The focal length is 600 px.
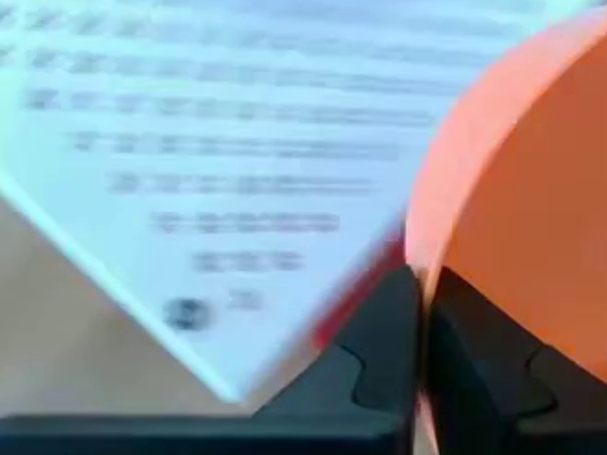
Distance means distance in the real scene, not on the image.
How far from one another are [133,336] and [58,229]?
0.529 feet

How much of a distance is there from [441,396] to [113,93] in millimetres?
131

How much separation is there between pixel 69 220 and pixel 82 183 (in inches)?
0.42

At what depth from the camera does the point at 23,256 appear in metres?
0.31

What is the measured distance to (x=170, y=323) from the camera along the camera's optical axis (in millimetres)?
175

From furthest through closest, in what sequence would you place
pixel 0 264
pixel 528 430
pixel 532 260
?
pixel 0 264 → pixel 532 260 → pixel 528 430

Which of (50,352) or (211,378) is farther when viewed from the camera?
(50,352)

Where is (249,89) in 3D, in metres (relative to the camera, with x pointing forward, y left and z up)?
(0.183, 0.016, 0.042)

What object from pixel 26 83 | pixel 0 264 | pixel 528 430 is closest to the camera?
pixel 528 430

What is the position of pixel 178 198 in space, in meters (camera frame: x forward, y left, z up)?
(0.177, 0.035, 0.009)

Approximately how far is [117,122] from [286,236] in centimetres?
5.8

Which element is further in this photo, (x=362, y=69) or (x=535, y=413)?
(x=362, y=69)

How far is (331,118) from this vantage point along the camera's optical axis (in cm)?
18.8

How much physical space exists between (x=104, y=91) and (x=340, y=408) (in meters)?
0.14

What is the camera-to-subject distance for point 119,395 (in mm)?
318

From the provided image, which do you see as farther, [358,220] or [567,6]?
[567,6]

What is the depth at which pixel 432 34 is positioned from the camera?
0.645 ft

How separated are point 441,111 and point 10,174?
0.13 meters

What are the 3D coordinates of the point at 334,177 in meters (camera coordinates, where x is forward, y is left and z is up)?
(0.187, -0.010, 0.016)

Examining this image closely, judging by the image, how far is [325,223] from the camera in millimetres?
186

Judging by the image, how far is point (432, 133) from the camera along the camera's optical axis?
19.5 cm

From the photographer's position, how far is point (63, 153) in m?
0.17

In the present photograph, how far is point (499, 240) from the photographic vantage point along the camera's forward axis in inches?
5.12
